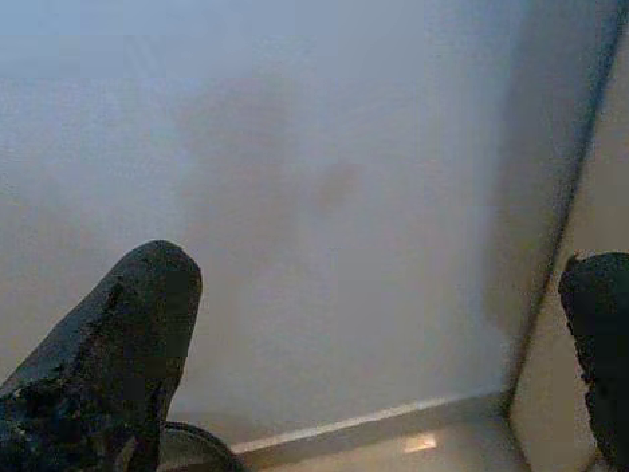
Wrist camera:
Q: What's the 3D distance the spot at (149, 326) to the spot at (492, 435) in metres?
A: 0.831
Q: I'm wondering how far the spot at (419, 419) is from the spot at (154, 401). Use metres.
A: 0.780
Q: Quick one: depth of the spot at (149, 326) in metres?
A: 0.081
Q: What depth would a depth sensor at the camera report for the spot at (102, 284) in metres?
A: 0.082
